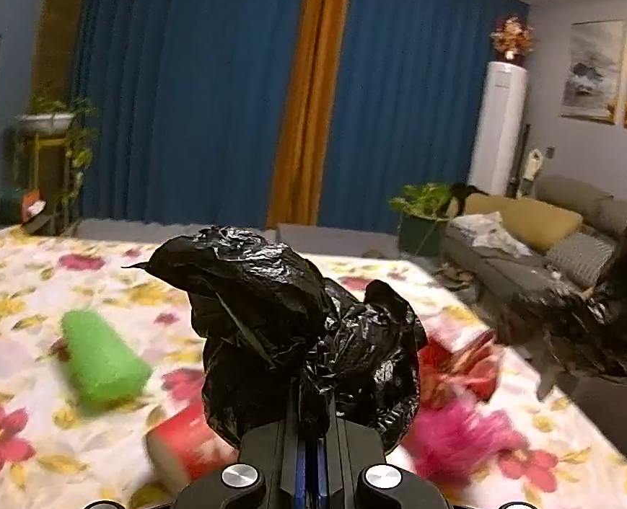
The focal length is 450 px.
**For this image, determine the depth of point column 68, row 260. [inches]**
22.8

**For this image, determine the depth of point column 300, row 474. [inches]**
3.1

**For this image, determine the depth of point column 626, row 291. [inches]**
5.3

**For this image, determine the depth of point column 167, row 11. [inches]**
110.1

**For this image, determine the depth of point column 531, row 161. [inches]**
127.7

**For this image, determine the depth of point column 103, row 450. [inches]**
10.5

